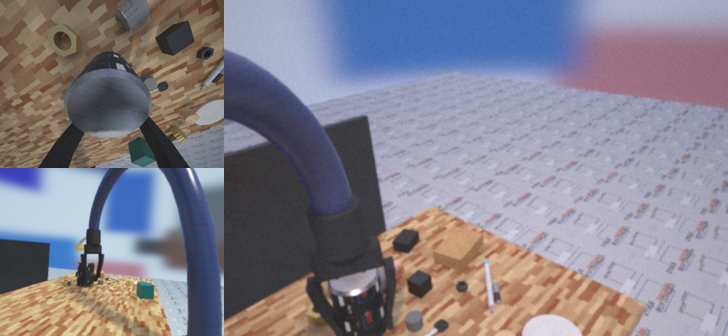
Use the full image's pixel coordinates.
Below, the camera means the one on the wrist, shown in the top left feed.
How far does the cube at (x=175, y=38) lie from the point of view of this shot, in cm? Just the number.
11.6
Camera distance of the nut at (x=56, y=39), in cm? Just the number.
13.0
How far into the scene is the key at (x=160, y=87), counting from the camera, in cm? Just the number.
18.4
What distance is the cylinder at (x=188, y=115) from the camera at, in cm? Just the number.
19.8
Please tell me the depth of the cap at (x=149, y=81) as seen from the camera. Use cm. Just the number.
15.8
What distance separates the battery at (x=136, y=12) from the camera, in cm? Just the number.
10.1
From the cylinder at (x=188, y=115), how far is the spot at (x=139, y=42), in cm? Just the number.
20.3
